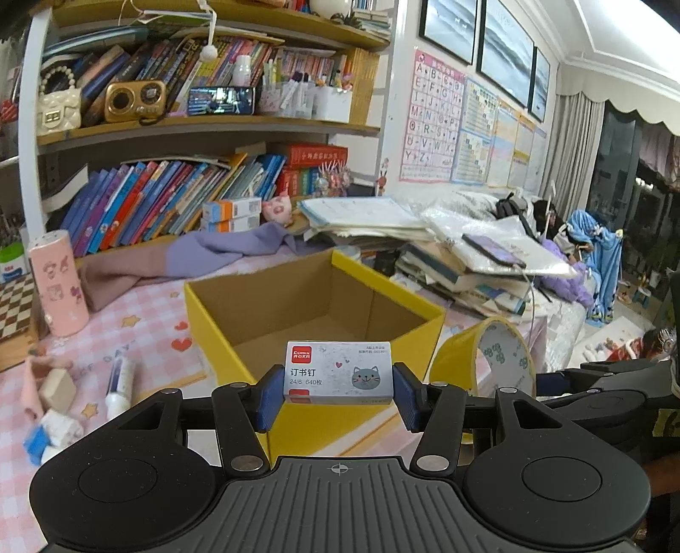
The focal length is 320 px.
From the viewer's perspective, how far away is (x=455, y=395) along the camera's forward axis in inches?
3.64

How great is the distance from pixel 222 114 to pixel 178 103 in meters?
0.11

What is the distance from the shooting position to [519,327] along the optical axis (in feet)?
1.87

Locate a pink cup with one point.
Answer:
(57, 283)

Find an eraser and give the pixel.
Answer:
[55, 385]

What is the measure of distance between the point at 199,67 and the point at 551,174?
3667 millimetres

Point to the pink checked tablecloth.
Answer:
(140, 328)

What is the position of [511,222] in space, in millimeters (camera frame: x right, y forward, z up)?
(475, 785, 202)

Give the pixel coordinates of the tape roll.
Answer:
[488, 357]

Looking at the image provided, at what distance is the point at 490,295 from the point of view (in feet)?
1.96

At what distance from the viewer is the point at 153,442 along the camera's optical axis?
2.39 inches

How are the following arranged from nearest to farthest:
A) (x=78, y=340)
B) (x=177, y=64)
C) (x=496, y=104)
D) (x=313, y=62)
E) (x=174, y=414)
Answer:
(x=174, y=414), (x=78, y=340), (x=177, y=64), (x=313, y=62), (x=496, y=104)

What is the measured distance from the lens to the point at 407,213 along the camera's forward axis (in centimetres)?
80.9

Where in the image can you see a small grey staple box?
[338, 372]

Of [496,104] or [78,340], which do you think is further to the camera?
[496,104]

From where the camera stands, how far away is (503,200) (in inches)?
68.45

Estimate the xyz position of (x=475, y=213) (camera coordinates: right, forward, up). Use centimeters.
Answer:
(69.7, 152.1, 42.0)

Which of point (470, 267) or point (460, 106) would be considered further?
point (460, 106)

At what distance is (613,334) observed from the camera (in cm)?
204.6

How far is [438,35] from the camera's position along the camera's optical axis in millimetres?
1124

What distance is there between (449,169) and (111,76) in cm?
169.5

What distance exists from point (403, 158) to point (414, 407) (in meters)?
1.49

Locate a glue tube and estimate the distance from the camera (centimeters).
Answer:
[119, 381], 29.8 centimeters
